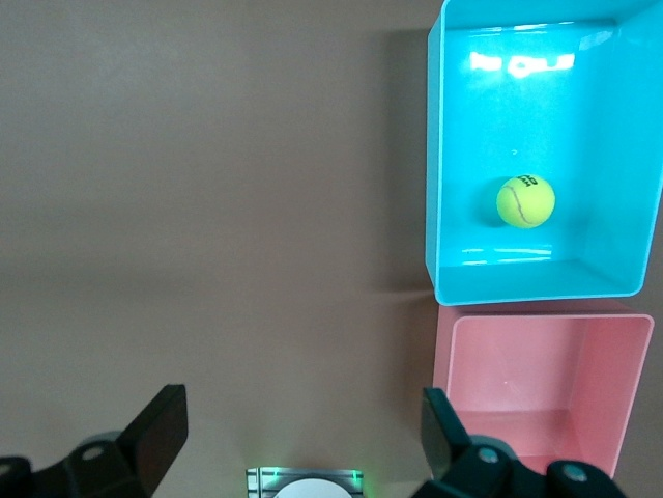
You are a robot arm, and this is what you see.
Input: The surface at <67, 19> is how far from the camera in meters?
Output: 0.458 meters
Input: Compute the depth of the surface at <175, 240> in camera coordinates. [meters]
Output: 0.541 meters
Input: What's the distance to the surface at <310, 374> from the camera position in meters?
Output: 0.608 meters
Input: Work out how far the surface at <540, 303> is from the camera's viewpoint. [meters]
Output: 0.485 meters
